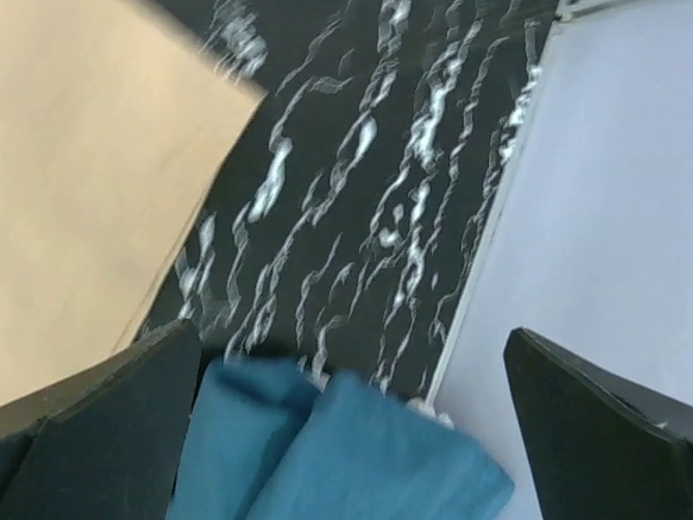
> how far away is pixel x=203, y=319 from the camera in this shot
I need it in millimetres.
352
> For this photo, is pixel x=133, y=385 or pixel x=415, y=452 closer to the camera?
pixel x=133, y=385
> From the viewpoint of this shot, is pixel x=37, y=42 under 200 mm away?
No.
